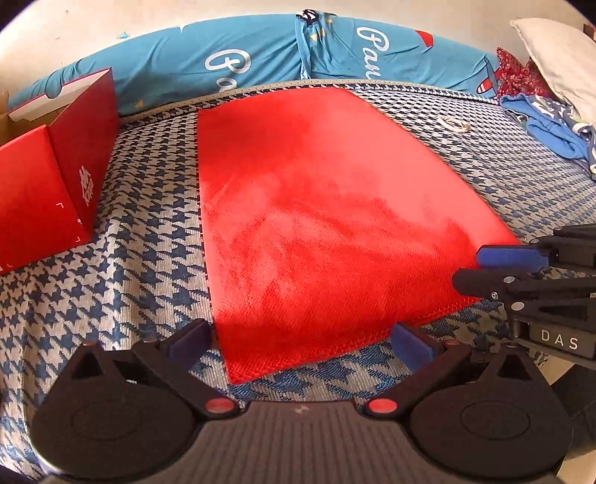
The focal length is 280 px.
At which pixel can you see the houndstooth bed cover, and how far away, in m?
(123, 298), 0.151 m

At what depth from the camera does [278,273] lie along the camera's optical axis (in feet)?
0.540

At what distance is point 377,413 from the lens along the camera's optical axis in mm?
56

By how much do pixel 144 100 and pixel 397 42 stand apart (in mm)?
549

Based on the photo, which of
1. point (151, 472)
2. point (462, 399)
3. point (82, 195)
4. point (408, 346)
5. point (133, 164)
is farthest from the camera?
point (133, 164)

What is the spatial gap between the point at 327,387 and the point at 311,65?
1.792ft

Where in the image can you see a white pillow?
(559, 48)

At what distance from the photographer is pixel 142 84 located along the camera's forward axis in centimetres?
36.4

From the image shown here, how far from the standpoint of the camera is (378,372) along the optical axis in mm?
136

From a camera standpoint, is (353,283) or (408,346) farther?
(353,283)

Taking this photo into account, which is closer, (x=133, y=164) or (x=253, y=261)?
(x=253, y=261)

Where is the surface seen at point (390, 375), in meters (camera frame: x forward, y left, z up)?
(0.135, -0.049, -0.062)

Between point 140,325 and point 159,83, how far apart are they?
451 millimetres

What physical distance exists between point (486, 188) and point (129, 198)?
378mm

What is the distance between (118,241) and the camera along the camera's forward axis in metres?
0.183

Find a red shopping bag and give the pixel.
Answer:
[328, 208]

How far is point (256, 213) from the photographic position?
0.203m

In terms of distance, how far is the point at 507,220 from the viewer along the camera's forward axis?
218 millimetres

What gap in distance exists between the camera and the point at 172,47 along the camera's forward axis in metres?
0.350

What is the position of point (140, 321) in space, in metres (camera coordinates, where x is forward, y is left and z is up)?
(0.146, 0.097, -0.038)
